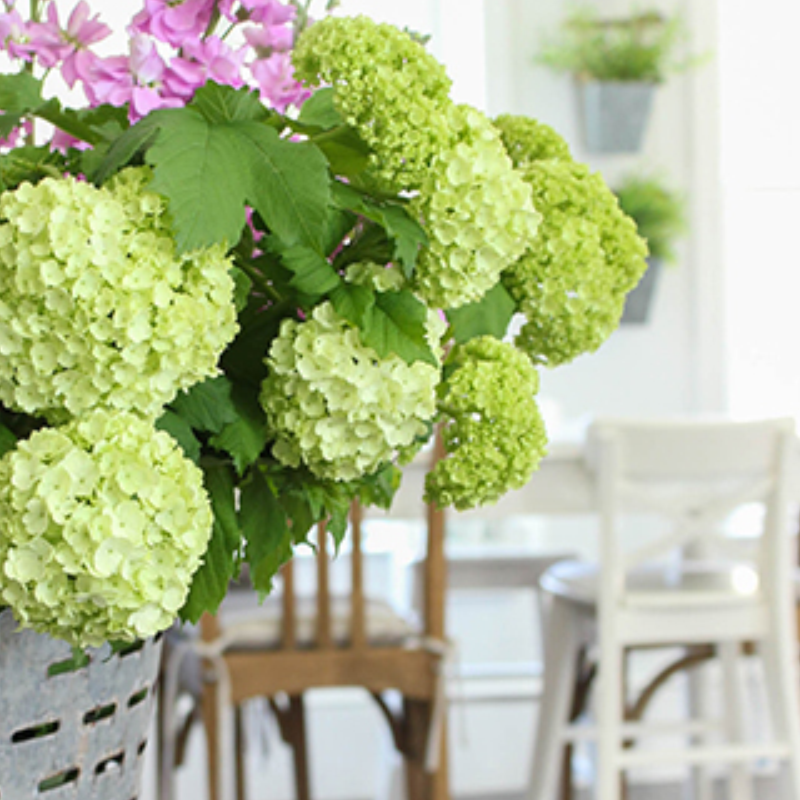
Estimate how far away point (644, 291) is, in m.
4.490
